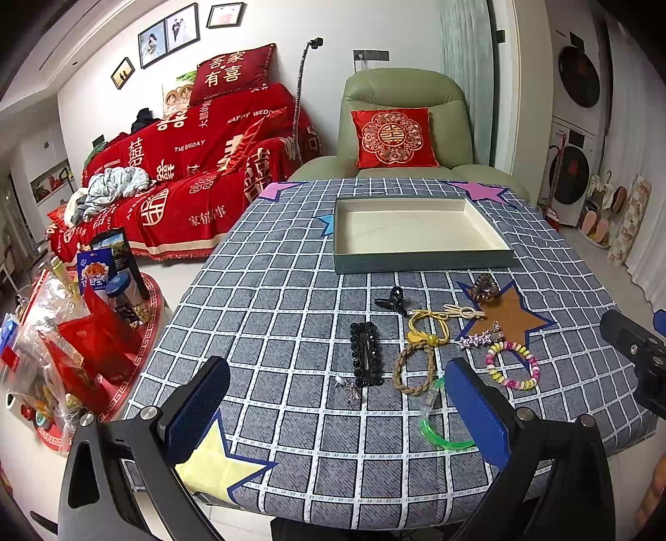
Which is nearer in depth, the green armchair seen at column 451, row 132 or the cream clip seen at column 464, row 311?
cream clip
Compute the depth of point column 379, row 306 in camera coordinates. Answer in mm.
318
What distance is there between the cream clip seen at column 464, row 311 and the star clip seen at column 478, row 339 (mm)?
47
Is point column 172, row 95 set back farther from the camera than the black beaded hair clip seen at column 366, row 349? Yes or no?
Yes
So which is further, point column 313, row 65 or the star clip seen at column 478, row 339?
point column 313, row 65
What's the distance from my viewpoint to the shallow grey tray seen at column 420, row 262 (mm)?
351
